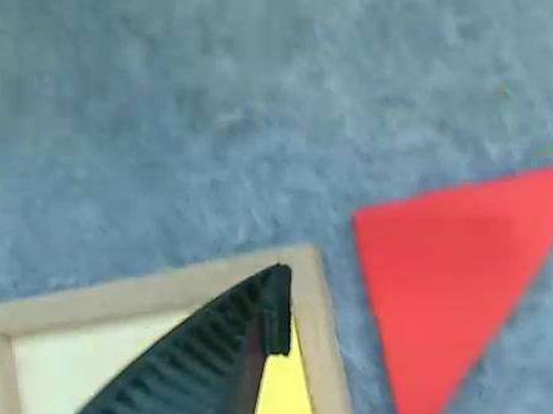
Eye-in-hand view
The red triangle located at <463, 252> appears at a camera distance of 6.2 in.
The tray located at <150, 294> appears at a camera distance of 7.2 in.
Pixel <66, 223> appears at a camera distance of 8.0 in.
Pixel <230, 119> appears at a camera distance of 7.1 in.
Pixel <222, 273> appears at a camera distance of 6.9 in.
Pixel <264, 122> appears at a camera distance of 7.0 in.
